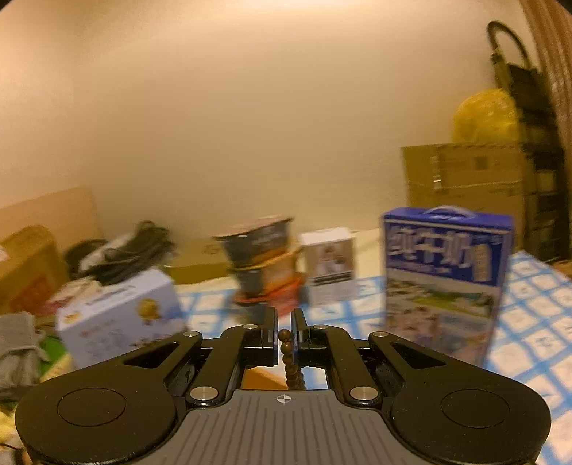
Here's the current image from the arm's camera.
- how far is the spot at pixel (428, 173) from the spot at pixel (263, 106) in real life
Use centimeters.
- 80.8 centimeters
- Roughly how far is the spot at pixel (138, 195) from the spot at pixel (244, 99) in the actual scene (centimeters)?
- 74.5 centimeters
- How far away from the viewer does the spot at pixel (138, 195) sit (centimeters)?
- 130.6 centimeters
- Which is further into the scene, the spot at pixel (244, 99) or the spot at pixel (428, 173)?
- The spot at pixel (244, 99)
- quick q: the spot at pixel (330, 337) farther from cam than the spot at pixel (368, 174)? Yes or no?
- No
